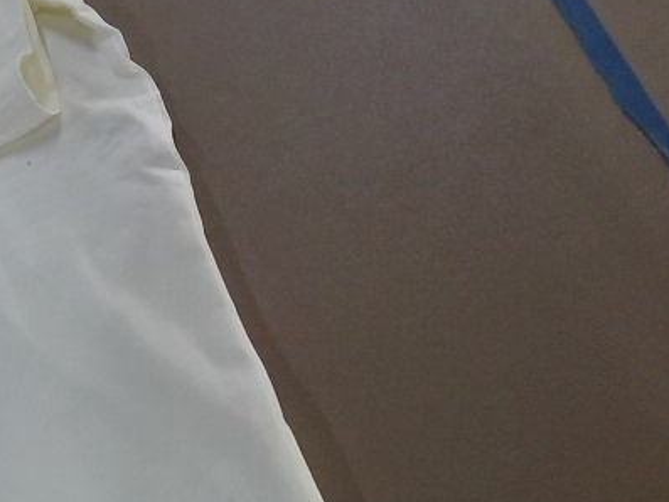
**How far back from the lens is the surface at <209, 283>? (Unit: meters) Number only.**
0.286

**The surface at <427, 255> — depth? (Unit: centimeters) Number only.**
27.5

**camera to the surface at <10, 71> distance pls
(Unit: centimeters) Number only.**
33.9

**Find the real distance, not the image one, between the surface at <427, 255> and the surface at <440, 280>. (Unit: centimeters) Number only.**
1.0

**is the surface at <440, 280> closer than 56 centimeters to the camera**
Yes

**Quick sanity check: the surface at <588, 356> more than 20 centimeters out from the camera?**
Yes

